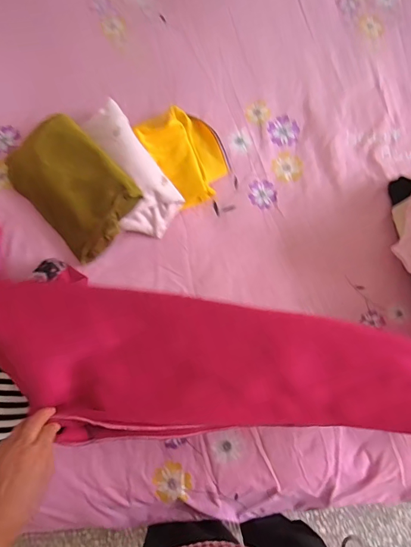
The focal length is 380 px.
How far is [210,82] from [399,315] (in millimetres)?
617

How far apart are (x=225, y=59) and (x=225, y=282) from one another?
500 millimetres

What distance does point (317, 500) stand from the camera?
0.679 m

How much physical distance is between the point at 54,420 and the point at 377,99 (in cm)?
88.4

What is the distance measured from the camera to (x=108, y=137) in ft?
2.420

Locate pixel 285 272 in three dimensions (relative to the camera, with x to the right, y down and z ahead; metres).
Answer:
(0.156, -0.003, 0.740)

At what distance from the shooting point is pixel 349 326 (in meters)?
0.581

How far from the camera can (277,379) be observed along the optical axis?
56.4 centimetres

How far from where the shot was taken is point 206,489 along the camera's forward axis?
25.73 inches

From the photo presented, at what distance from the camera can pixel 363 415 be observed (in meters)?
0.548

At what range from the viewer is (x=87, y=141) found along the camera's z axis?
71.1 centimetres

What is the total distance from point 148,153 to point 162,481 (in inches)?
23.70

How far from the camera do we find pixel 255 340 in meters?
0.565

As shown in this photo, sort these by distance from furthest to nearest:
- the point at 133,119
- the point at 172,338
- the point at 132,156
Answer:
the point at 133,119
the point at 132,156
the point at 172,338

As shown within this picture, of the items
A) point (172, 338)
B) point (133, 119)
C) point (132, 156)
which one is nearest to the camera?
point (172, 338)

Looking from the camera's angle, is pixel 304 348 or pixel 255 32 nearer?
pixel 304 348

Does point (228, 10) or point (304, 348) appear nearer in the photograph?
point (304, 348)

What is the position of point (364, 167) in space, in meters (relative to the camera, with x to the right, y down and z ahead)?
(0.333, -0.222, 0.787)

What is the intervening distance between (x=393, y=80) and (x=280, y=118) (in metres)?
0.274

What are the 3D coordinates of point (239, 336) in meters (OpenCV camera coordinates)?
(0.051, 0.095, 0.562)

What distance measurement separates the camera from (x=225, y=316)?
0.563m

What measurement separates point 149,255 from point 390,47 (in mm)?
733

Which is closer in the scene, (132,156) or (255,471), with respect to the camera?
(255,471)
